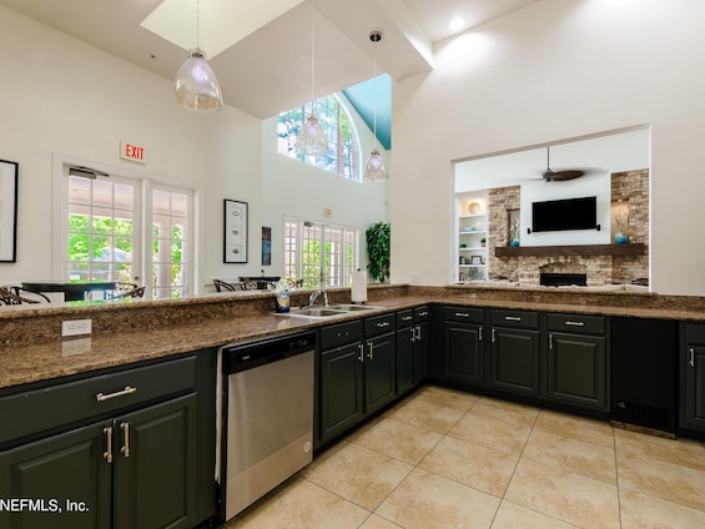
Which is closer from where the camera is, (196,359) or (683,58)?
(196,359)

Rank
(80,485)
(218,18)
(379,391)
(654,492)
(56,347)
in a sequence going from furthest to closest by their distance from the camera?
(218,18) > (379,391) > (654,492) > (56,347) > (80,485)

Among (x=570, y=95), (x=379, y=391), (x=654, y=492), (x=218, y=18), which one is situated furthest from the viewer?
(x=218, y=18)

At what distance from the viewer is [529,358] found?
3.05m

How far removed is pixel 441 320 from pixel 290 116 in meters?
5.22

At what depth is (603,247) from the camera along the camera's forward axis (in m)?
7.34

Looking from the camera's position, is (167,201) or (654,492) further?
(167,201)

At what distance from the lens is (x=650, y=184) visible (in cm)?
303

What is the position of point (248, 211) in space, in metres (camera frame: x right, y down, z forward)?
(-1.69, -0.86, 5.75)

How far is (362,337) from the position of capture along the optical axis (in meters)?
2.60

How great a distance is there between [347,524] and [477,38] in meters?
4.56

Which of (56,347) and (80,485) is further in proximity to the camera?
(56,347)

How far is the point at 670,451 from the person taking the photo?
7.88 feet

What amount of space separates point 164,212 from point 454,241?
3.81m

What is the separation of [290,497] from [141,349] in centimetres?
113

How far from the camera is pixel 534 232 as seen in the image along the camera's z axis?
813cm

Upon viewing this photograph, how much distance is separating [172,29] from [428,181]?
3.40 m

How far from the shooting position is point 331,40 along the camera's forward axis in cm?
405

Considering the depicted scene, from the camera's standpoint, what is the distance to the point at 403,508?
182cm

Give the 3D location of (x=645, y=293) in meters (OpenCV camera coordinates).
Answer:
(2.49, 0.25, 3.03)

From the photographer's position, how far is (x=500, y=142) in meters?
3.73

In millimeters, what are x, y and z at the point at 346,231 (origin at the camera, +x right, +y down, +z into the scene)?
(-151, -792, 8468)

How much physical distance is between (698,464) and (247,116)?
6360 millimetres
